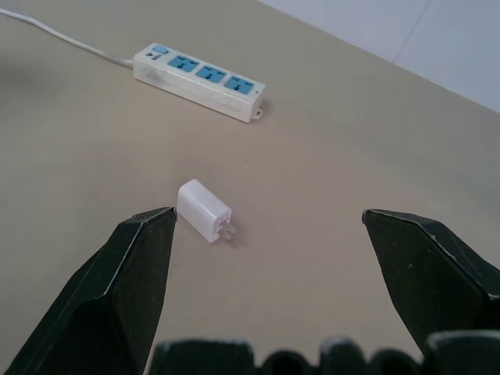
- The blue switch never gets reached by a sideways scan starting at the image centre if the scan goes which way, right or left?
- right
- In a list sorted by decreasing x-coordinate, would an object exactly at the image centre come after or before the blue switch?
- before
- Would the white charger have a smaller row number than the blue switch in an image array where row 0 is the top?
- no
